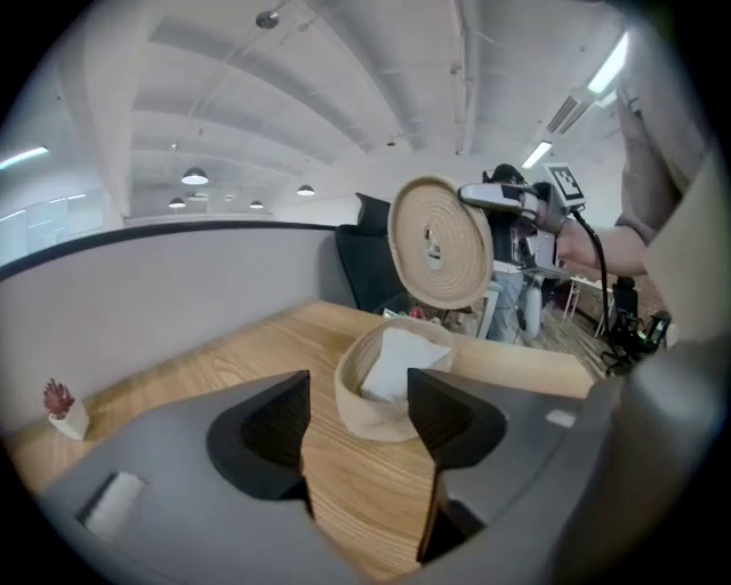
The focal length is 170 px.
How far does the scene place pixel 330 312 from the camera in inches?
19.61

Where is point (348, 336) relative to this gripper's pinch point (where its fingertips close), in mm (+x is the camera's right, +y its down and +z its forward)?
(-39, 52, 271)

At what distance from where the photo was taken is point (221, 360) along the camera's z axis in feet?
0.874

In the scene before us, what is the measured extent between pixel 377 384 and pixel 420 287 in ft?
0.609

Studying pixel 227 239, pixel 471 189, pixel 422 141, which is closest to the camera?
pixel 471 189

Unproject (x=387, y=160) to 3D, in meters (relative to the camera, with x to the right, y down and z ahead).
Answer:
(0.784, -4.019, 4.595)

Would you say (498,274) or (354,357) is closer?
(354,357)

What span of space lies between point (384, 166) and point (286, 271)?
18.820 ft

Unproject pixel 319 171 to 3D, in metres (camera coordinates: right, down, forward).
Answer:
(-1.570, -4.292, 5.467)

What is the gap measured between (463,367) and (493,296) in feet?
2.801

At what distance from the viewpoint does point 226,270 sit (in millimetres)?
342

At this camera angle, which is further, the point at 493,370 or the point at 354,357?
the point at 493,370

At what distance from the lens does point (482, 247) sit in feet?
0.696

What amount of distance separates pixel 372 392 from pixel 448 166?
5803mm

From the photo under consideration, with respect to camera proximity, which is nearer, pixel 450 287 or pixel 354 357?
pixel 354 357

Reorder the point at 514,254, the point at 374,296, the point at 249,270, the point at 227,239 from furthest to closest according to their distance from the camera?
the point at 374,296, the point at 249,270, the point at 227,239, the point at 514,254

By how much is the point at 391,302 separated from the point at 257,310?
57.8cm

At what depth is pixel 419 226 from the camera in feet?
0.890

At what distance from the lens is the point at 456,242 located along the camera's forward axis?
0.240m

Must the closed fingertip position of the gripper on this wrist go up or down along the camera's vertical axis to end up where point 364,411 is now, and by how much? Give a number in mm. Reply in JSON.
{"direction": "down", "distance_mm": 65}

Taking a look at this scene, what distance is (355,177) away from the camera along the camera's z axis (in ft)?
16.832

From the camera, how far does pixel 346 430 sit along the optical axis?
0.591 ft

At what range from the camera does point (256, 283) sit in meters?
0.420

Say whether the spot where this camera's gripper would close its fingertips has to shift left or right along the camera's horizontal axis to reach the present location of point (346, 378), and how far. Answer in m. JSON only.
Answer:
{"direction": "left", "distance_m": 0.027}

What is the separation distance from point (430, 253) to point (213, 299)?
46.3 cm

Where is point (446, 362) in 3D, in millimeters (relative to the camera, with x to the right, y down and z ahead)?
(111, 97, 207)

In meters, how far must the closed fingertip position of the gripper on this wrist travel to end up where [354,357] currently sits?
0.123
